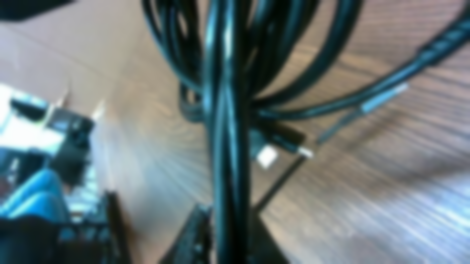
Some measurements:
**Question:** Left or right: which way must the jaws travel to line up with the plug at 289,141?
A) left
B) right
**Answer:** B

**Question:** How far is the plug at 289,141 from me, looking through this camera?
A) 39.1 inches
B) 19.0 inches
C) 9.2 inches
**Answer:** C

